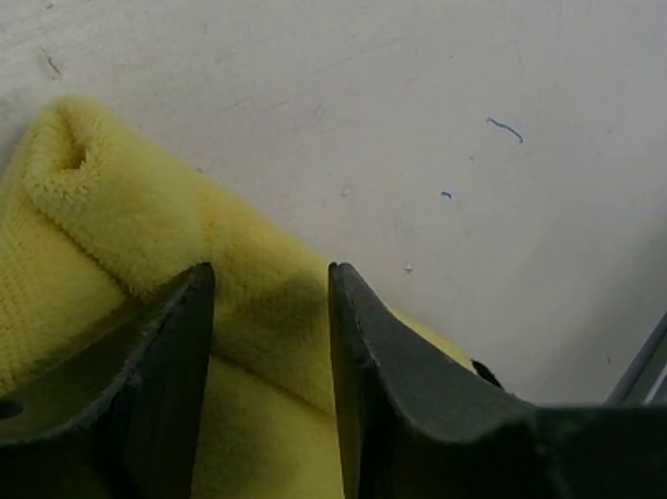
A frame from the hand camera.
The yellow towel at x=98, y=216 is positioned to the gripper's left.
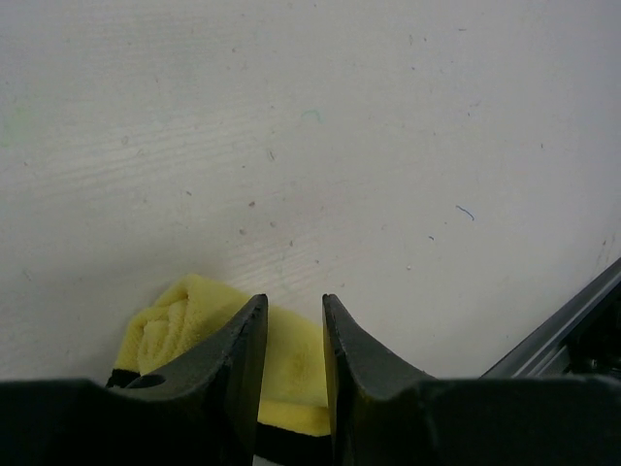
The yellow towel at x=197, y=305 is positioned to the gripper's left.
